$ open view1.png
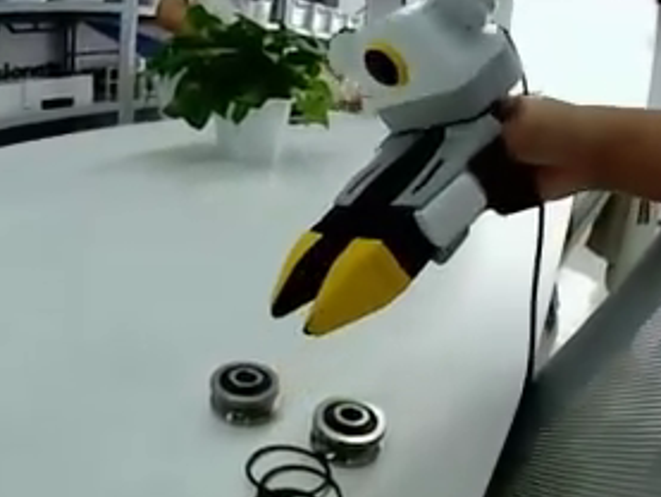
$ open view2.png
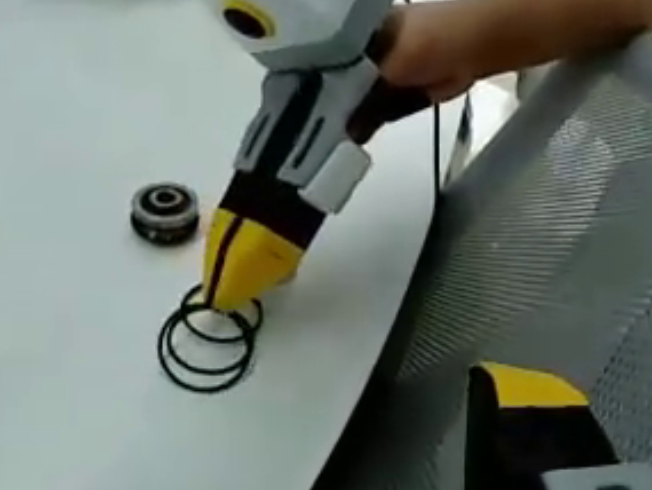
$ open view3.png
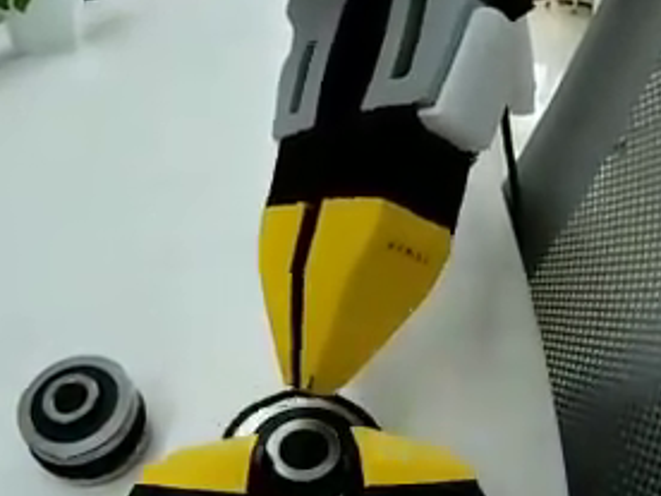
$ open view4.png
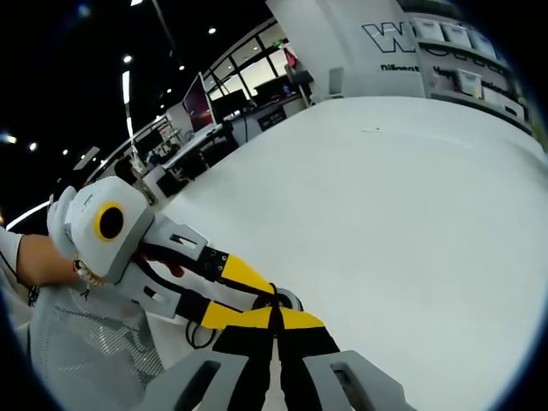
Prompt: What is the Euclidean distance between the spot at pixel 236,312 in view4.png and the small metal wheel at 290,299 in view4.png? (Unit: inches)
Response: Approx. 1.7 inches.

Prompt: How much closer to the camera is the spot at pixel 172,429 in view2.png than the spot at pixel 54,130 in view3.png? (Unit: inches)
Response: 7.1 inches.

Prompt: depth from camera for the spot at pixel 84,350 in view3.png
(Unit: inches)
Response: Approx. 7.2 inches.

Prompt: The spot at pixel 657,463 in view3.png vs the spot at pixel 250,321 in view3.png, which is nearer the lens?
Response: The spot at pixel 657,463 in view3.png.

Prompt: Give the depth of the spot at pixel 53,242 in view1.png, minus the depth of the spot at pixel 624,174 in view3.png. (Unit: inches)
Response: 11.9 inches.

